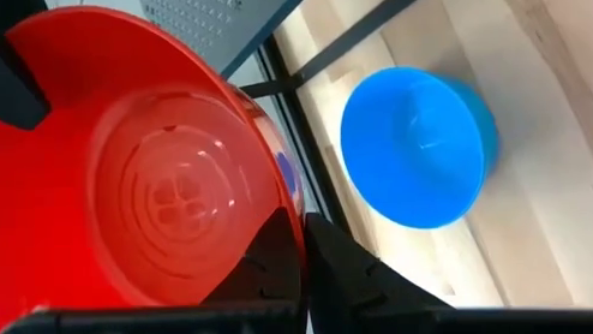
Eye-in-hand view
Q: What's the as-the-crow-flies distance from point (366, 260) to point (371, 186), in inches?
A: About 10.1 in.
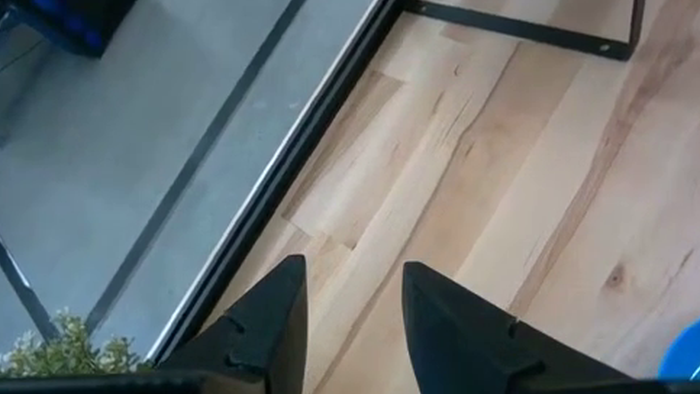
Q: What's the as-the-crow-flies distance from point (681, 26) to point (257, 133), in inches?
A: About 56.0 in.
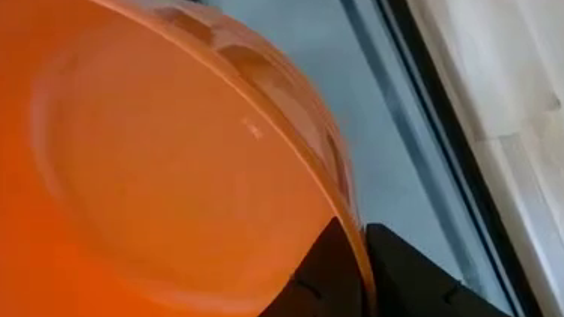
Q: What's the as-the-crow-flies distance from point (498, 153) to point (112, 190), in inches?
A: About 13.0 in.
